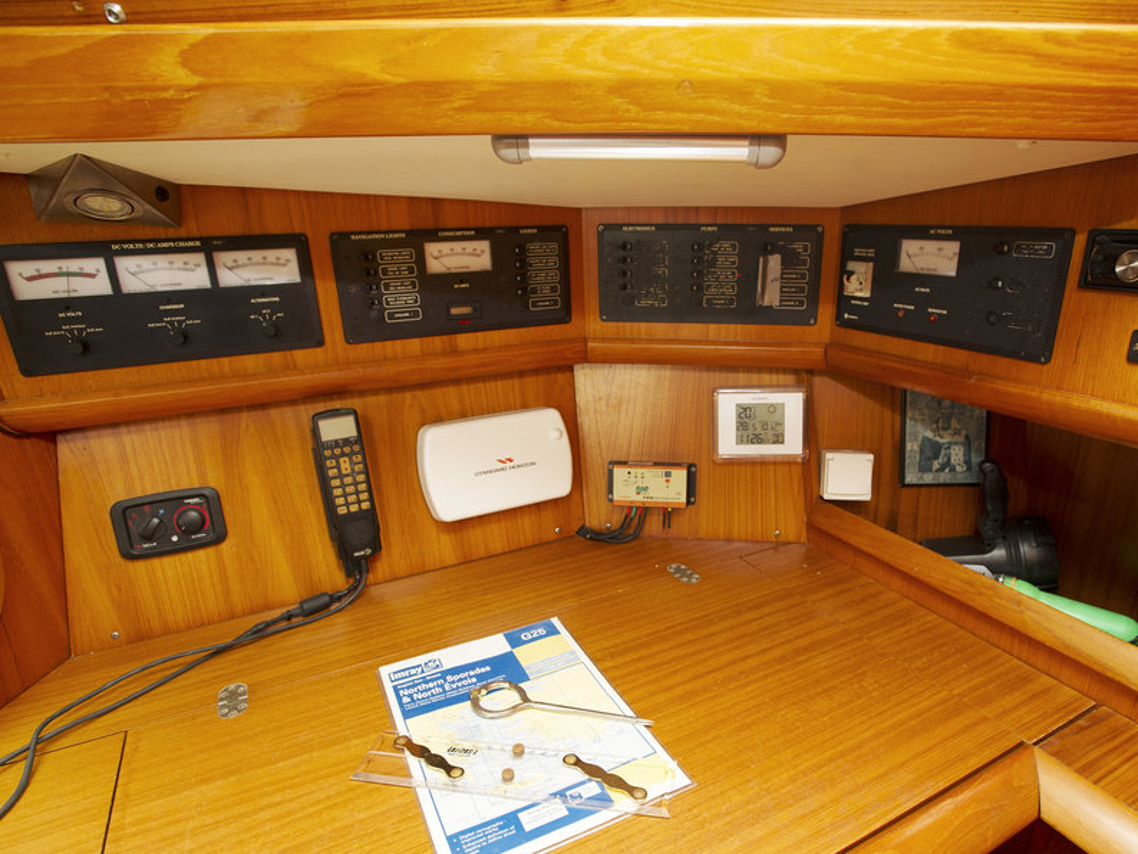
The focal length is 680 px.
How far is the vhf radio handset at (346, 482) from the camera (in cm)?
96.4
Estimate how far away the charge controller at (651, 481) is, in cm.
116.6
